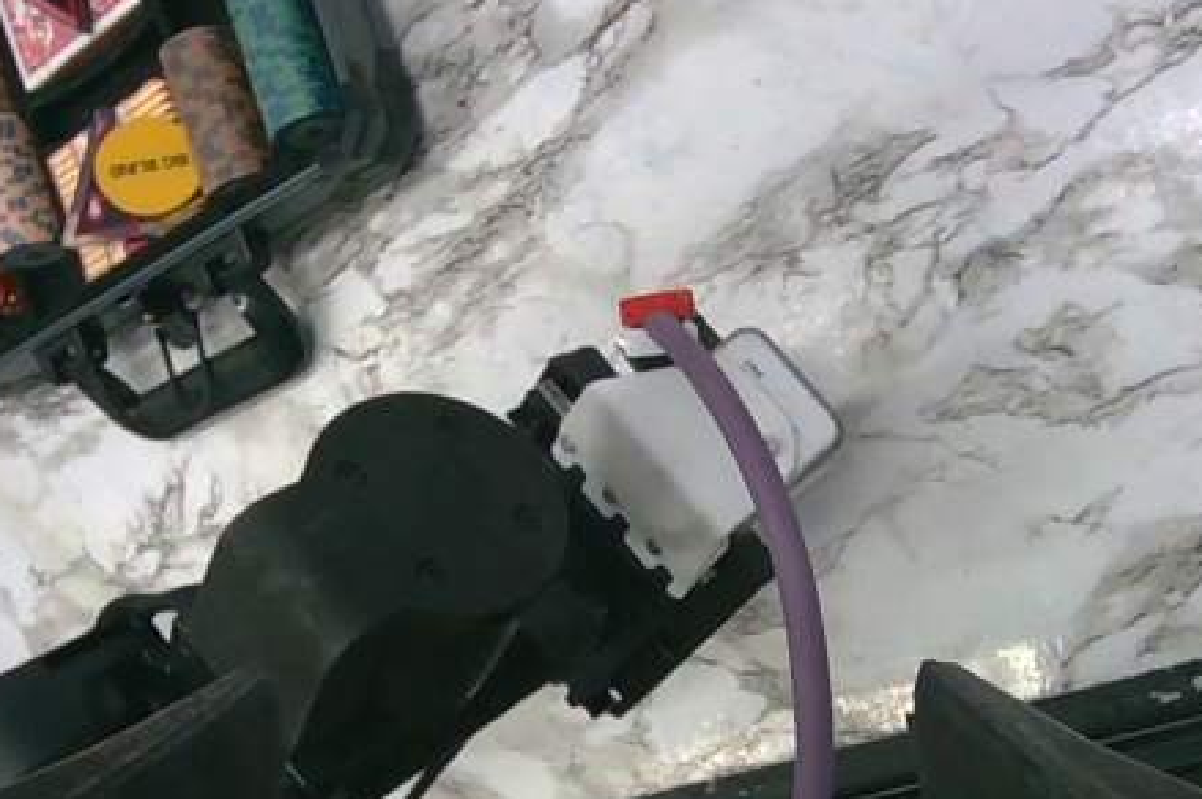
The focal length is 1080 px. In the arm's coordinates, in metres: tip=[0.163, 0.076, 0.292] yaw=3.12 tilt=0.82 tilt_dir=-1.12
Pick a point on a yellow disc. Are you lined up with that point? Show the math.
Yellow disc: at (146, 171)
Where the gripper would land if lowered straight down: (964, 493)
Offset right in the image ≈ -0.356 m
Offset up in the image ≈ 0.142 m
Image right, in the arm's axes = (cos(yaw), sin(yaw)) = (cos(3.12), sin(3.12)) = (-1.000, 0.022)
Image up, in the arm's axes = (-sin(yaw), cos(yaw)) = (-0.022, -1.000)
Move = offset right × image right + offset up × image up = -0.356 × (-1.000, 0.022) + 0.142 × (-0.022, -1.000) = (0.353, -0.150) m
Target = tip + move = (0.163, 0.076) + (0.353, -0.150) = (0.516, -0.074) m
Distance to move = √(0.353² + (-0.150)²) = 0.384 m
Lined up (within 0.02 m)? 0.384 ≥ 0.02, so no
